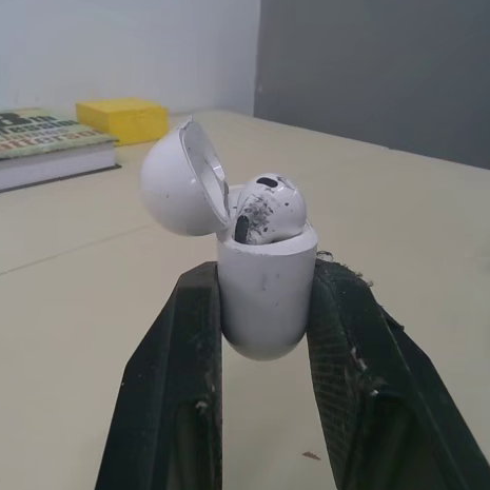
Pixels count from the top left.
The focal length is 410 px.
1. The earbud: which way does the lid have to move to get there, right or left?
Right
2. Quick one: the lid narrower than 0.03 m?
Yes
